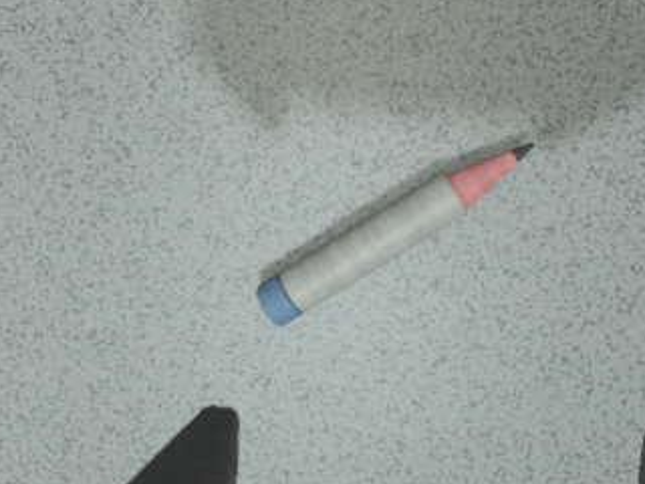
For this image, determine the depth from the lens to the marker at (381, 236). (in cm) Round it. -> Roughly 24 centimetres.
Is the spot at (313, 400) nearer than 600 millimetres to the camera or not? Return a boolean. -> true
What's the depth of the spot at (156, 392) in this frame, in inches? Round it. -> Approximately 11 inches.
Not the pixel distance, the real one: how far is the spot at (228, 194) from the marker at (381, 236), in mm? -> 46 millimetres
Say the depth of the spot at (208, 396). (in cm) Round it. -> I'd estimate 27 centimetres.
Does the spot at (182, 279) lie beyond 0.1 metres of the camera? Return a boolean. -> true
